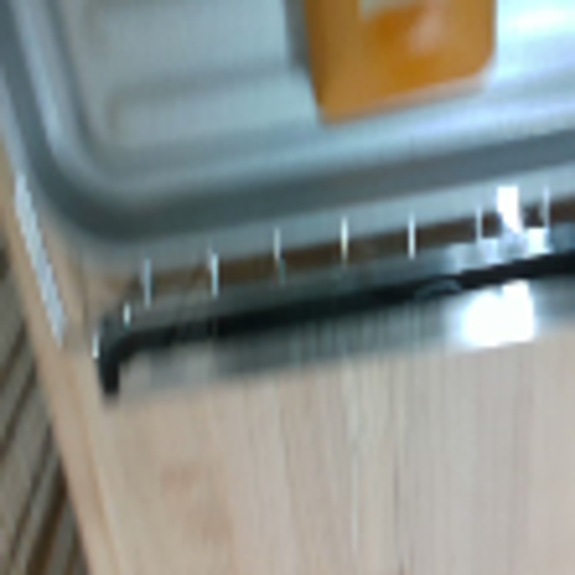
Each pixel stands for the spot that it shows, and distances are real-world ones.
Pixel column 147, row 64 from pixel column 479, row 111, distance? 5.6 in
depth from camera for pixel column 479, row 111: 11.0 in
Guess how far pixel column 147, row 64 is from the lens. 10.7 in
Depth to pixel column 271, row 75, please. 10.7 in
